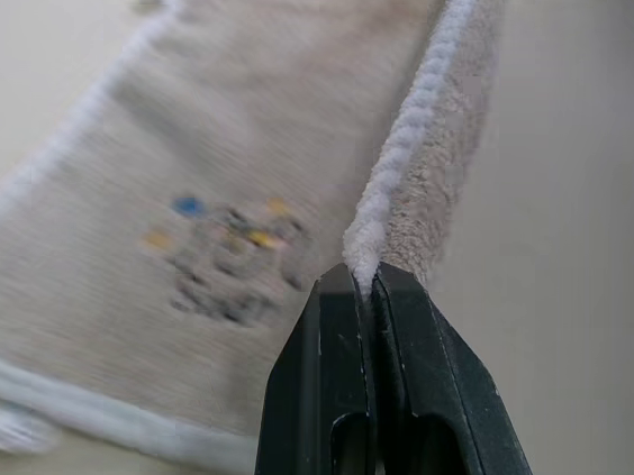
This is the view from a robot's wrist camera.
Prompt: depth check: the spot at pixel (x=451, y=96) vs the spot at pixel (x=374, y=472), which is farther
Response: spot at pixel (x=451, y=96)

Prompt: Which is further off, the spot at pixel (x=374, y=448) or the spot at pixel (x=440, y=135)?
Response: spot at pixel (x=440, y=135)

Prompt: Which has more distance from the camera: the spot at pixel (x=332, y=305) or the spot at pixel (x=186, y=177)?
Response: spot at pixel (x=186, y=177)

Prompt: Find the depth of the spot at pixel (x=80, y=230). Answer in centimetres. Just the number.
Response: 16.3

